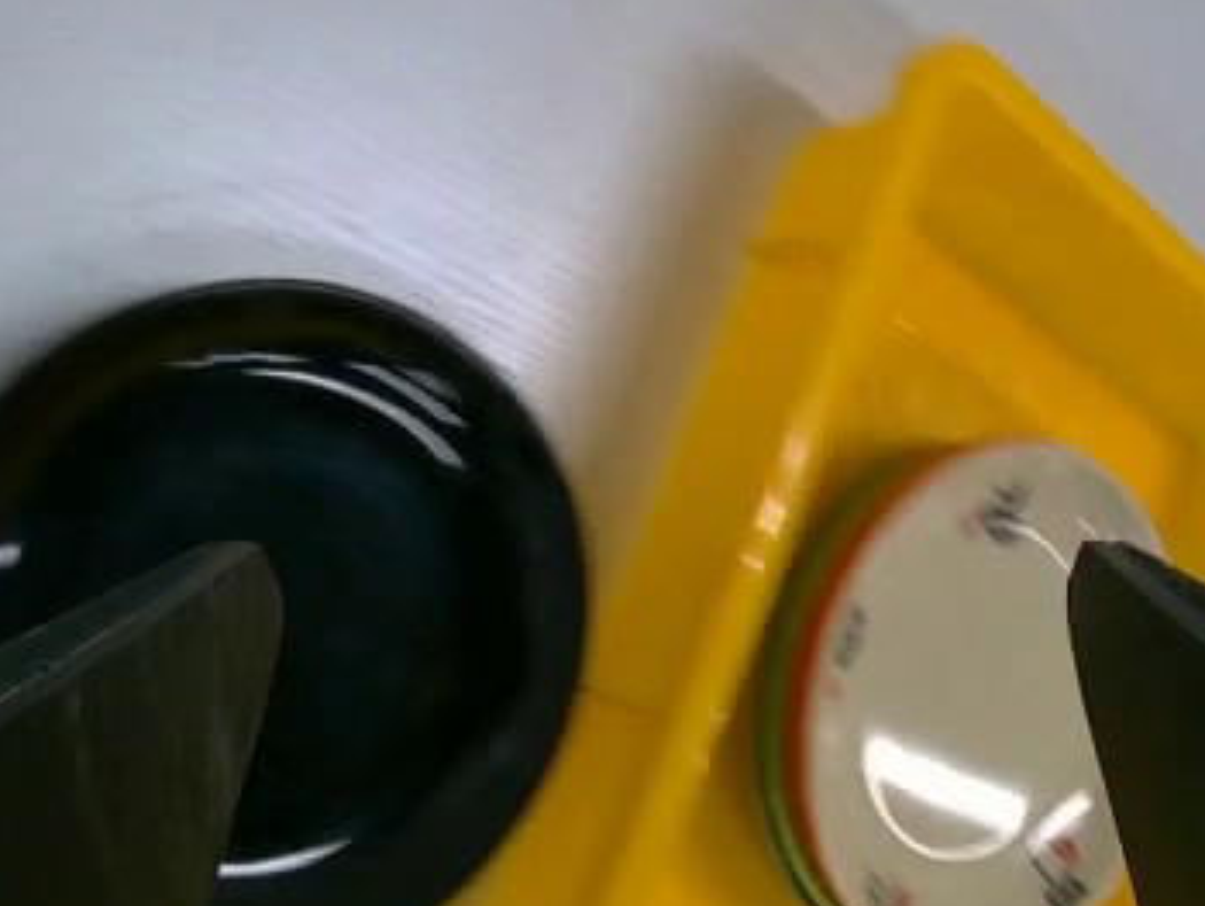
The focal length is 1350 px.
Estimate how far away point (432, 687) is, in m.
0.312
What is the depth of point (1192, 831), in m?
0.115
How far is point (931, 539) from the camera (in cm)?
37.1
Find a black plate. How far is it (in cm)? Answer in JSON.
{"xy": [308, 421], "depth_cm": 29.2}
